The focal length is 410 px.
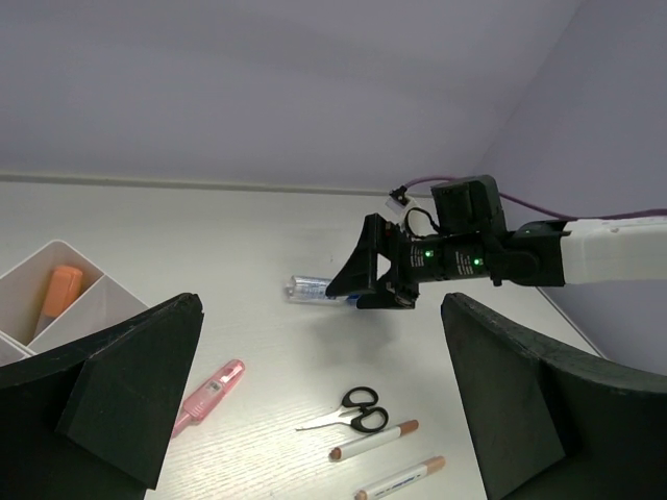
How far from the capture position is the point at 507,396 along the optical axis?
9.6 centimetres

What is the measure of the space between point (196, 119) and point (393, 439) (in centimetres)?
56.8

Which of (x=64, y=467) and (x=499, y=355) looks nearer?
(x=64, y=467)

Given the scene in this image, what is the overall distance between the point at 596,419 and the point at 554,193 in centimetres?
93.4

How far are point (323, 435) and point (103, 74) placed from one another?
1.868 feet

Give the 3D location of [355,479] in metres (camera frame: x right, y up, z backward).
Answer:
(0.021, -0.240, -0.435)

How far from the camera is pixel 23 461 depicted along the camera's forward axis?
0.068 metres

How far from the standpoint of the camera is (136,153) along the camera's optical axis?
66.9cm

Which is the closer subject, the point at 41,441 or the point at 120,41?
the point at 41,441

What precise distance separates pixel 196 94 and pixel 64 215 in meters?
0.267

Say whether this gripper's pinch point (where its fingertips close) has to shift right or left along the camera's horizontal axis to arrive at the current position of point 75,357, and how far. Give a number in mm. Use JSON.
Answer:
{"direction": "left", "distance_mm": 50}

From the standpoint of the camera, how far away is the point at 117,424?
0.095 m

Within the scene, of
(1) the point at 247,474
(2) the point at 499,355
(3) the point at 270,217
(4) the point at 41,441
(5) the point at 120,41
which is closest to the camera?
(4) the point at 41,441

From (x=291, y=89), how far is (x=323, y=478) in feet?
1.951

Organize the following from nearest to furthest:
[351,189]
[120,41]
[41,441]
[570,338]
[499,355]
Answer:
1. [41,441]
2. [499,355]
3. [120,41]
4. [570,338]
5. [351,189]

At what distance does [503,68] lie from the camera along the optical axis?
86.2 centimetres

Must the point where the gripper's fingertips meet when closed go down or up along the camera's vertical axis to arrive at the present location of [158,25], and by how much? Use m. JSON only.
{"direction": "up", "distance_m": 0.335}

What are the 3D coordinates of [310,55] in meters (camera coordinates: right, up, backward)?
(-0.044, 0.334, -0.675)

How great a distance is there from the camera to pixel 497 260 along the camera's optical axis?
444 millimetres

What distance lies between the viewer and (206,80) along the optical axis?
0.636 meters

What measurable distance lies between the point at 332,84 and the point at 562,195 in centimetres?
53.5

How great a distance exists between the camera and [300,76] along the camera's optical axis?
0.694 m

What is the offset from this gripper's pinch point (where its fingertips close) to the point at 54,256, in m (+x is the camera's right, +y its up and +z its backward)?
(-0.243, 0.016, -0.207)

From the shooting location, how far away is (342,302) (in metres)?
0.624

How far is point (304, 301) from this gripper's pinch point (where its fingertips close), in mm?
455

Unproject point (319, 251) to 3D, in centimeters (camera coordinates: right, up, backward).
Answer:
(-2.9, 0.8, -69.7)

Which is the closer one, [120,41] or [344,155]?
[120,41]
